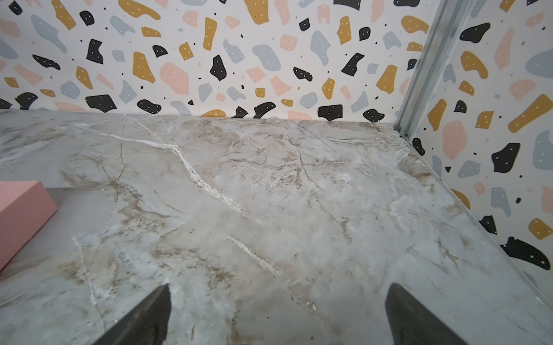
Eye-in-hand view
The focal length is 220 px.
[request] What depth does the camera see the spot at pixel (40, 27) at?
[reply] It's about 396 millimetres away.
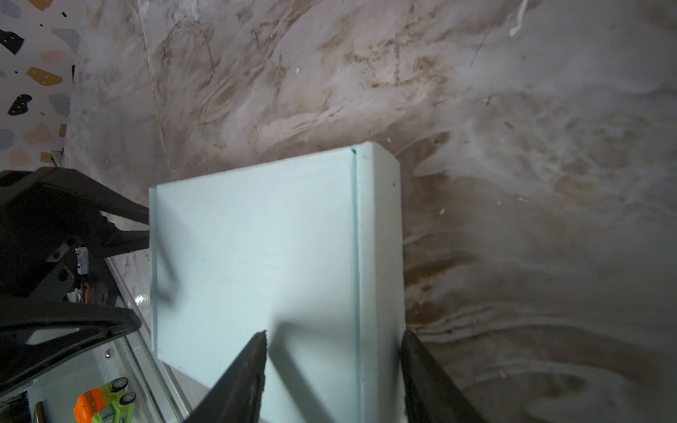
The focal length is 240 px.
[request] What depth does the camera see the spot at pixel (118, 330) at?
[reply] It's about 125 millimetres away.
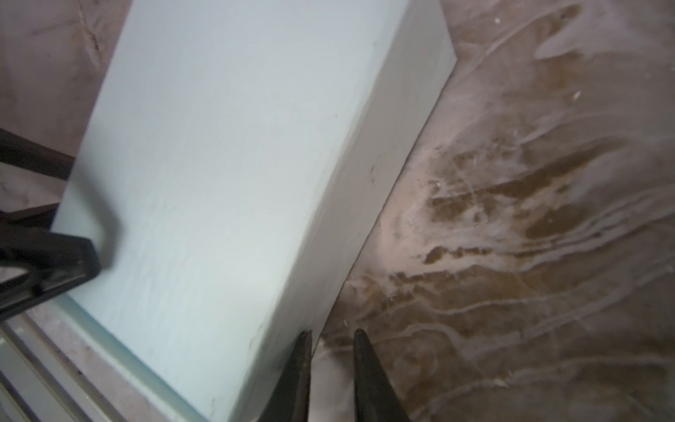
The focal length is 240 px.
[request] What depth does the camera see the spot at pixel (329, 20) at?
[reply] It's about 70 millimetres away.
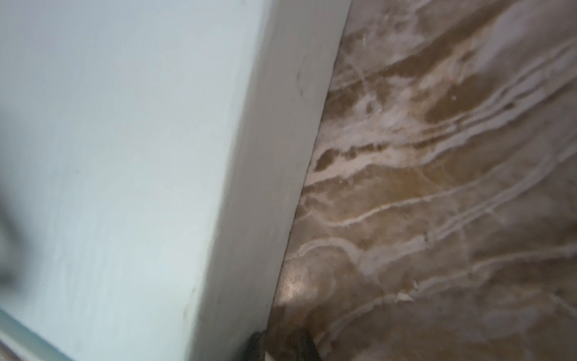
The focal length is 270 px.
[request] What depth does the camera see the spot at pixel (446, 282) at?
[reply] It's about 82 millimetres away.
